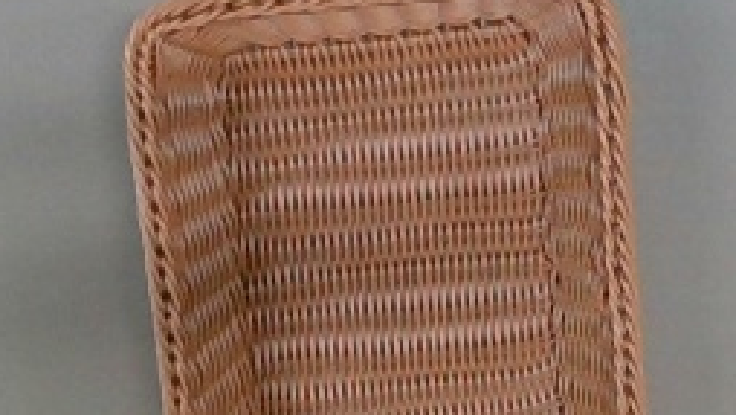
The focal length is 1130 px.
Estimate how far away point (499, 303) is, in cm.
62.2
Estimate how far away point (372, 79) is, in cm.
60.8
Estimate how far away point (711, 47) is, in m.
0.61
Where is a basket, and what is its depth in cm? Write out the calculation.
Position in the image: (378, 163)
Edge pixels: (153, 325), (635, 281)
Apparent size = √((635 - 153)² + (325 - 281)²) = 484 px
Physical size ≈ 24.4 cm
Distance from the camera = focal length · physical size / apparent size = 1130 · 24.4 / 484 = 57.0 cm
